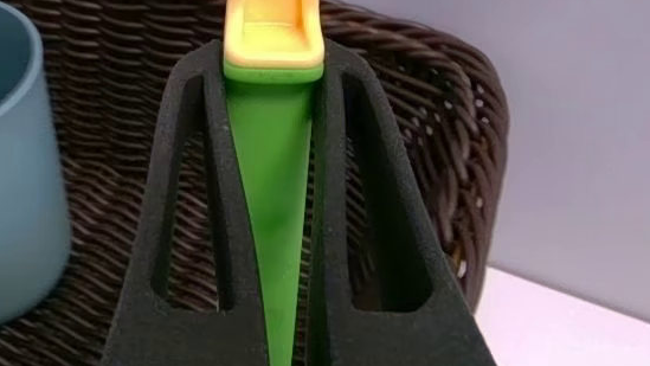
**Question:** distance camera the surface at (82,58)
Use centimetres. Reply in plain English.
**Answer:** I'd say 30.7cm.

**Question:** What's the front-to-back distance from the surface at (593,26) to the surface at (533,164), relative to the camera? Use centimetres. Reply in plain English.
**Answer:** My estimate is 4.7cm.

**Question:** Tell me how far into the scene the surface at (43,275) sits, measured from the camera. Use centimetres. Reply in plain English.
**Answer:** 26.4cm, roughly.

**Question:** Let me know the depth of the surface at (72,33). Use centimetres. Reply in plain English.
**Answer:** 30.3cm, roughly.

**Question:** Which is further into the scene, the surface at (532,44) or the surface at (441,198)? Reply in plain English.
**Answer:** The surface at (532,44) lies farther out.

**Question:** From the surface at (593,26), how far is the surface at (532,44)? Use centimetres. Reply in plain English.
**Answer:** It comes to 2.0cm.

